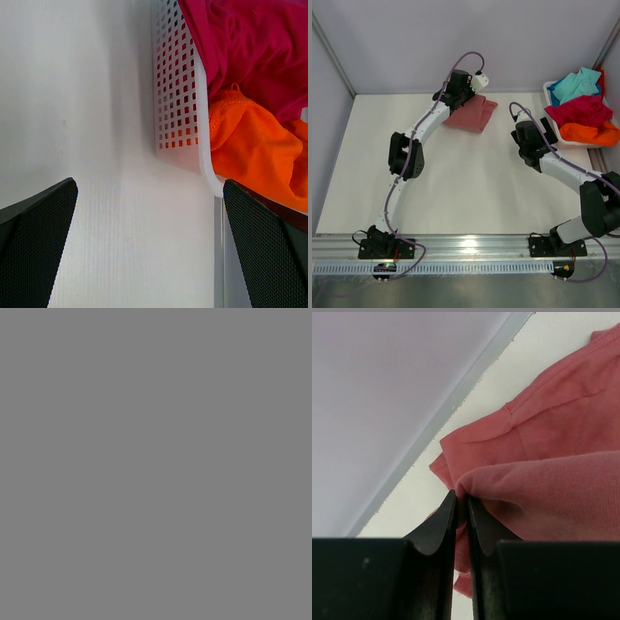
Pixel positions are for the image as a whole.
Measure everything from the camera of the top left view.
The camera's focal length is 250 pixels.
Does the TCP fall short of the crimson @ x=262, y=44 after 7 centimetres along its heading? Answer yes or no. yes
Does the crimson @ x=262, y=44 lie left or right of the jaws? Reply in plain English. Compared with the jaws, the crimson @ x=262, y=44 is off to the right.
